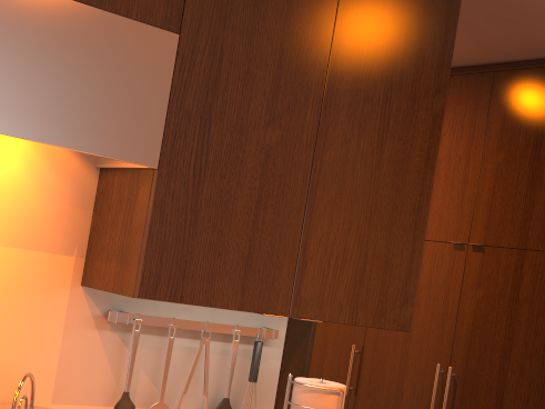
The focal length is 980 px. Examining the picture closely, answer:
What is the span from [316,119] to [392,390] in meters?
2.37

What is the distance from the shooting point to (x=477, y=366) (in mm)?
4220

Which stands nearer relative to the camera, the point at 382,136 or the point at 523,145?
the point at 382,136

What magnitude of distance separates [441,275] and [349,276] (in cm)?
192

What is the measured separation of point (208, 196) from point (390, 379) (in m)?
2.51

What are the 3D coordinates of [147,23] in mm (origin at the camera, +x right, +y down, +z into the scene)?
(-285, -410, 2290)

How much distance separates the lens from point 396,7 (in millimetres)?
2725

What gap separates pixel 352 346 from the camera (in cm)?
491

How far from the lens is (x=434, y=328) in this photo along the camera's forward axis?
447 centimetres

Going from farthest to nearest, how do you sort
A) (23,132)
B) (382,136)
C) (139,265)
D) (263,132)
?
1. (382,136)
2. (263,132)
3. (139,265)
4. (23,132)

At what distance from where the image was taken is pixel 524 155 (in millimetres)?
4215

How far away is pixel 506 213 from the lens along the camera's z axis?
13.9ft

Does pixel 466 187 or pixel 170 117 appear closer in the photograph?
pixel 170 117

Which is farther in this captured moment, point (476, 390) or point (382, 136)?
point (476, 390)

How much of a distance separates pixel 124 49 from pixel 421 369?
269 centimetres

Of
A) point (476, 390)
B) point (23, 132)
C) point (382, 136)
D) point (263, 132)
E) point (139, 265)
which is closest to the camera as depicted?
point (23, 132)

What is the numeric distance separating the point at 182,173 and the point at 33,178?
0.39 meters

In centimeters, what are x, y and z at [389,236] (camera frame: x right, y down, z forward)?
(33, 9, 274)

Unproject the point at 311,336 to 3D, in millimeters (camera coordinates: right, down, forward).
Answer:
(125, 422, 3141)

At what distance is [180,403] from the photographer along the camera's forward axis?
105 inches

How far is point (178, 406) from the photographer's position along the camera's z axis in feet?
8.74

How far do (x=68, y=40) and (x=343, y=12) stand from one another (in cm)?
78

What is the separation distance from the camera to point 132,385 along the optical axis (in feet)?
8.65
